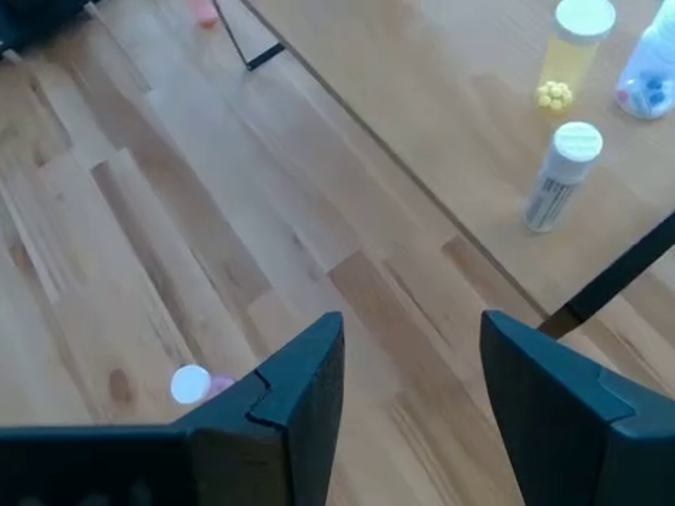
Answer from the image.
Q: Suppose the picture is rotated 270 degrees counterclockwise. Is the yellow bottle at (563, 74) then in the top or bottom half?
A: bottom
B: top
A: A
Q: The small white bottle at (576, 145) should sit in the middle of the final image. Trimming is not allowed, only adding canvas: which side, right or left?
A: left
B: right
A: B
